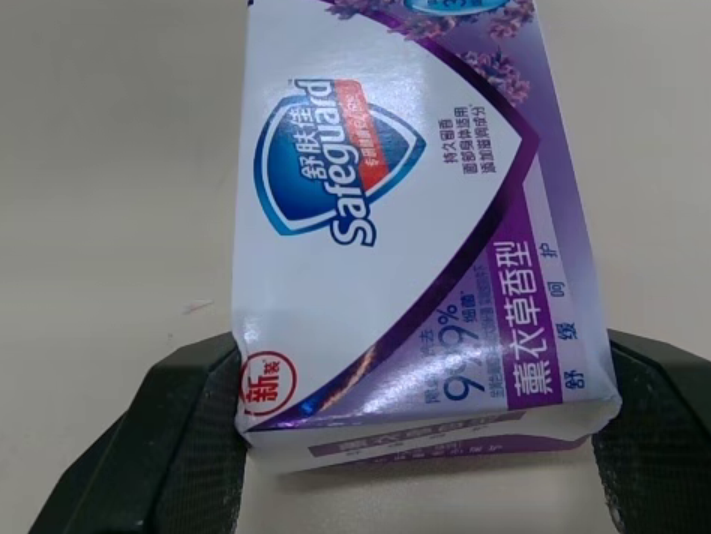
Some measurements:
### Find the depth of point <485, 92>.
about 10.6 cm

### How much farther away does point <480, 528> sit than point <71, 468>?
about 3.5 cm

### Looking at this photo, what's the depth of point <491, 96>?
about 10.6 cm

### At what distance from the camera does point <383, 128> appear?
about 10.3 cm

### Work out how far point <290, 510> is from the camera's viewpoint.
about 10.1 cm

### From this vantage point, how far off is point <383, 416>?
about 7.8 cm

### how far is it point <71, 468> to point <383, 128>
about 7.1 cm

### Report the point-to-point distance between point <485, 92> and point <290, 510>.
about 8.2 cm

